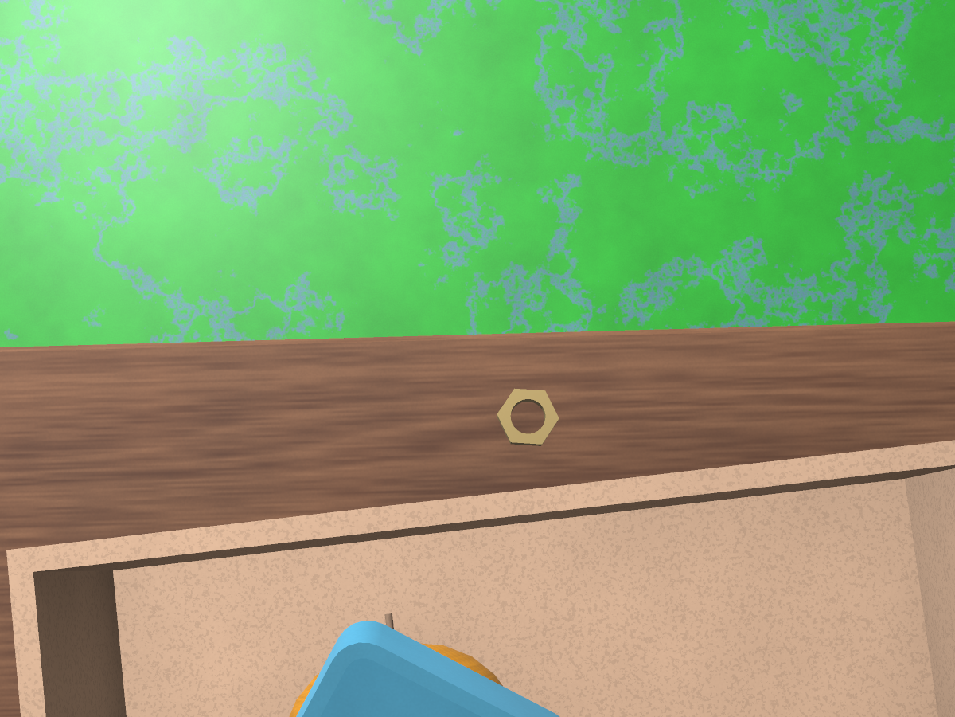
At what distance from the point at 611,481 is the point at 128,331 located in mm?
885

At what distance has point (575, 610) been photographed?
2.166 feet

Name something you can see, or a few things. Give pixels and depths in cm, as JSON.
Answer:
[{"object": "nut", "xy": [533, 397], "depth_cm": 66.1}]

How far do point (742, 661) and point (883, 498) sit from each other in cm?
7.7

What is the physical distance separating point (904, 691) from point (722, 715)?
0.065 meters

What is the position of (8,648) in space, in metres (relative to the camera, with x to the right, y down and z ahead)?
(-0.168, 0.103, 0.663)

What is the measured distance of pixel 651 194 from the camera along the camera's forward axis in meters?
1.388

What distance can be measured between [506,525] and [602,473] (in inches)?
1.55

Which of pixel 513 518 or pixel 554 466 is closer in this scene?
pixel 513 518

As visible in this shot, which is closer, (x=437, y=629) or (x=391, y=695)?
(x=391, y=695)

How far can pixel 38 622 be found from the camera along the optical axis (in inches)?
21.49

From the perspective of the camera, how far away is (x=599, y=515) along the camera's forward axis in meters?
0.664

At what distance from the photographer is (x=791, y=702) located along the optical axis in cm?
65.6

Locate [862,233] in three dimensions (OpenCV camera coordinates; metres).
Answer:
(0.287, -0.094, 1.384)

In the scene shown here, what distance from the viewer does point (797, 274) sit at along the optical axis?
1381 millimetres

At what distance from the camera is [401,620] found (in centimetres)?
66.0

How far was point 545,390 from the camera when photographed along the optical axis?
2.204 ft
